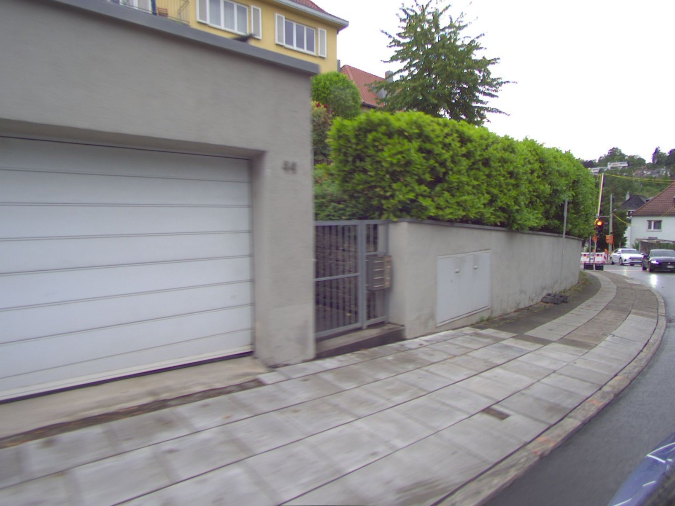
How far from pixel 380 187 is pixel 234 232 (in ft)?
8.16

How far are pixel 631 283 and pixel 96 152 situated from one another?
64.0 feet

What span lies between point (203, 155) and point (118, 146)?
801 millimetres

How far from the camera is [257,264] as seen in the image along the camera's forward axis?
183 inches

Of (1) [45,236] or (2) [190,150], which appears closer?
(1) [45,236]

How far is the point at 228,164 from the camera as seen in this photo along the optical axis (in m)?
4.45

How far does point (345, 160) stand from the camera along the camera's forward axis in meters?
6.43

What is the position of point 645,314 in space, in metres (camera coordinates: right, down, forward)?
(6.74, 1.29, 9.42)

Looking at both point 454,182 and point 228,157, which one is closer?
point 228,157

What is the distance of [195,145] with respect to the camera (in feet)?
13.1

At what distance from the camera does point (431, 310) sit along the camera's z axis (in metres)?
6.46

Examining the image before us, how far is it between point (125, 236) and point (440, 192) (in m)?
4.43

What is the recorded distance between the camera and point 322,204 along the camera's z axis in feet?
26.0

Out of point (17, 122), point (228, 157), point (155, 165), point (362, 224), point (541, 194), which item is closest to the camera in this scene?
point (17, 122)

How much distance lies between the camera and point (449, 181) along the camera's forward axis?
21.4 feet

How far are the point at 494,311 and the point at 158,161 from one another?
6600 millimetres

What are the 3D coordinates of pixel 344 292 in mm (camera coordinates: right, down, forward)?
(119, 627, 6908)

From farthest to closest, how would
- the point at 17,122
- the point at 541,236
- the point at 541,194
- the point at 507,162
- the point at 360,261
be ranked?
the point at 541,236
the point at 541,194
the point at 507,162
the point at 360,261
the point at 17,122

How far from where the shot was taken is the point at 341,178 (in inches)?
250

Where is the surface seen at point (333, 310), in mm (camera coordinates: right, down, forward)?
(-71, 916, 6895)

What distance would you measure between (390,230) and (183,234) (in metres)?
3.05

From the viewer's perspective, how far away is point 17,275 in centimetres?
327

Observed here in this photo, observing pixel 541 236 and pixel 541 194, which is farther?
pixel 541 236
